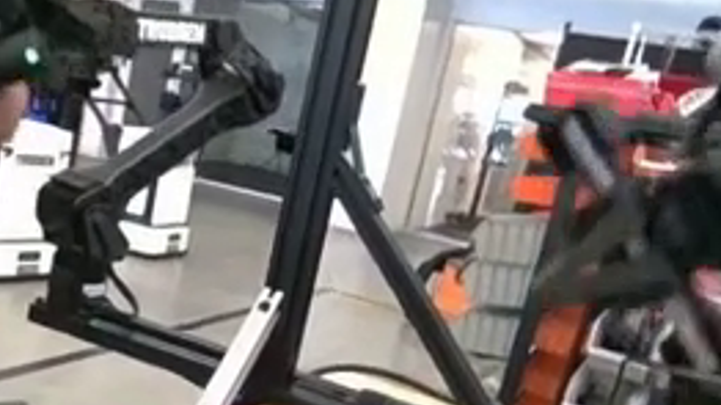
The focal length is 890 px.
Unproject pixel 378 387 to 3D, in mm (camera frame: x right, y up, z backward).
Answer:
(15, -172, -836)

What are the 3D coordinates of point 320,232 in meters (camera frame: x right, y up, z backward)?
(-0.036, -0.026, -0.767)

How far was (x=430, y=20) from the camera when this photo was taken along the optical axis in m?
4.54

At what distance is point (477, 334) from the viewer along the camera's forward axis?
2678mm

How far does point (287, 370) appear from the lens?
0.77 metres

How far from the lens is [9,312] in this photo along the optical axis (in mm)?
3142

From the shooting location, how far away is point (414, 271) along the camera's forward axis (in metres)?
0.75

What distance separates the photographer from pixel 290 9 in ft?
15.18

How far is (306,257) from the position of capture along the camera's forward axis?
76.4 cm

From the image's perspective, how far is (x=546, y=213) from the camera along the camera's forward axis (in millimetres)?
2555

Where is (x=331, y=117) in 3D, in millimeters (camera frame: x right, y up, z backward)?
(-27, 68, -747)

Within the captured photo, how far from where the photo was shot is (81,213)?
84.7 cm
